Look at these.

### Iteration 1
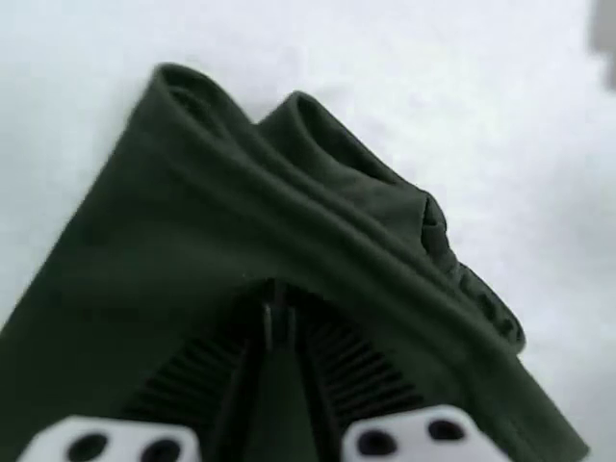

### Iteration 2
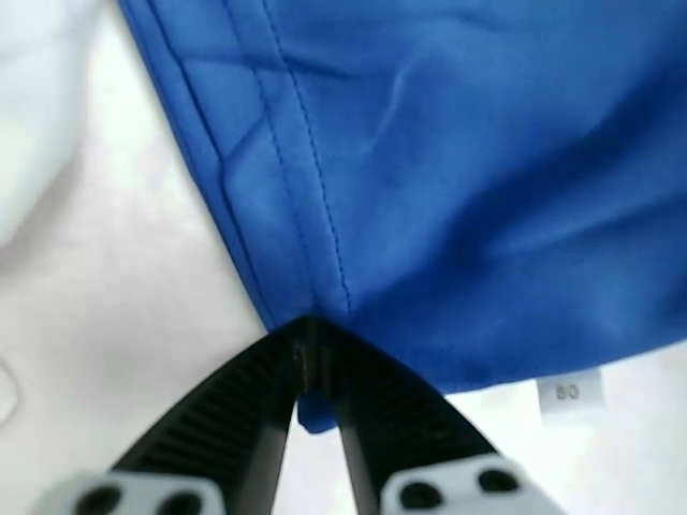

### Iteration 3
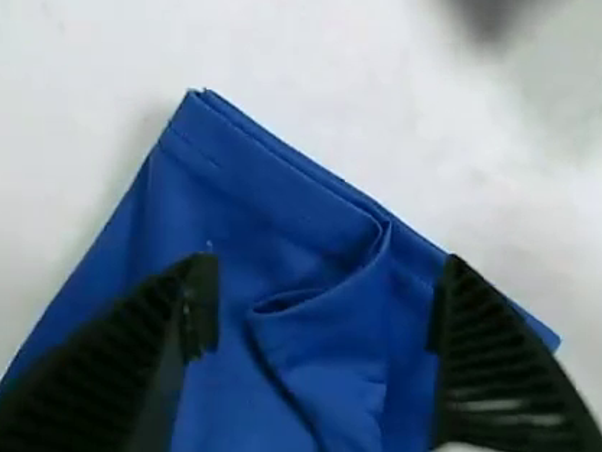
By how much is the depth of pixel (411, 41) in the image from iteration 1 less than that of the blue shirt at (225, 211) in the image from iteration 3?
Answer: 8.4 cm.
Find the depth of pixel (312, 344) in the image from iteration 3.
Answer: 23.3 cm.
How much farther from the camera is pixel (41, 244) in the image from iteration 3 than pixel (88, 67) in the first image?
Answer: 9.5 cm.
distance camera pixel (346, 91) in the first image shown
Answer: 15.3 cm.
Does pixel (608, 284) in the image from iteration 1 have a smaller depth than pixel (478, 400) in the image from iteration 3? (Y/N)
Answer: N.
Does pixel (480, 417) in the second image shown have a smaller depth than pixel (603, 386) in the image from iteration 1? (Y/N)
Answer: Y.
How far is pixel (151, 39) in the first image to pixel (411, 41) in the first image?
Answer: 9.0 cm.
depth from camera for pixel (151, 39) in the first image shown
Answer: 15.2 cm.
